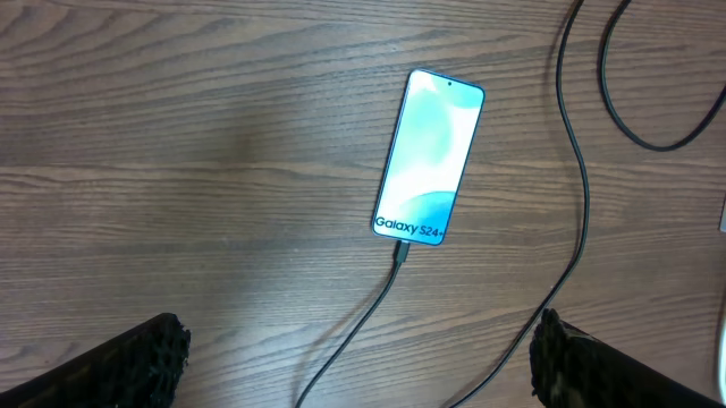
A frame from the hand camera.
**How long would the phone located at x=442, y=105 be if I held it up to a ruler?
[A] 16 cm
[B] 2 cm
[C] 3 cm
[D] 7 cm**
[A]

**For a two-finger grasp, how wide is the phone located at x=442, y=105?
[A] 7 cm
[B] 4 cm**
[A]

